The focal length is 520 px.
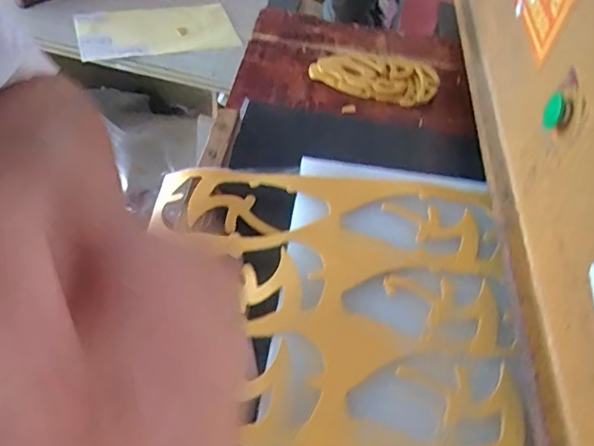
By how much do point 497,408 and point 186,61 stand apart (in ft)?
3.274

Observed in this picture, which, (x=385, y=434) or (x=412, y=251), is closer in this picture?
(x=385, y=434)

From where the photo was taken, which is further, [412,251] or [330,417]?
[412,251]

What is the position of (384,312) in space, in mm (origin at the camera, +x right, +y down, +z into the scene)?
(101, 102, 590)

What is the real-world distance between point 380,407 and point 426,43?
822 mm

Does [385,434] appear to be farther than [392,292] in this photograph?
No

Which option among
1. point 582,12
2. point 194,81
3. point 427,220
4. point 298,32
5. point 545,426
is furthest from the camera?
point 194,81

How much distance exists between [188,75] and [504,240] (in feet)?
2.763

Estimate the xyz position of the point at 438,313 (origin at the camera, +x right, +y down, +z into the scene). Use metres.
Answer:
(0.164, 0.104, 0.593)

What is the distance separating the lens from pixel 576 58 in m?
0.614

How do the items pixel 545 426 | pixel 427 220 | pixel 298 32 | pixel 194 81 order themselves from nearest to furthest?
pixel 545 426
pixel 427 220
pixel 298 32
pixel 194 81

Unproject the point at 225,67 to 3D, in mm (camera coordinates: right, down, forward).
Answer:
(-163, -354, 1184)

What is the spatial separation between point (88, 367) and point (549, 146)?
0.530m

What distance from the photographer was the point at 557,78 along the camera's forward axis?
0.678 metres

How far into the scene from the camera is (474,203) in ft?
2.298

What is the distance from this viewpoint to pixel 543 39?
0.677 metres

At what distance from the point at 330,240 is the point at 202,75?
689mm

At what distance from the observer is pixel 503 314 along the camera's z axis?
1.913 ft

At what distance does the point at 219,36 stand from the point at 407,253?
0.865m

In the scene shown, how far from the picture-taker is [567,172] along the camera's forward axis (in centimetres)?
57.1

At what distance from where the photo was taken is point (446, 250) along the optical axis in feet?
2.113

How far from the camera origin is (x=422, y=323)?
584mm

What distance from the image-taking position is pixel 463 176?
2.465ft
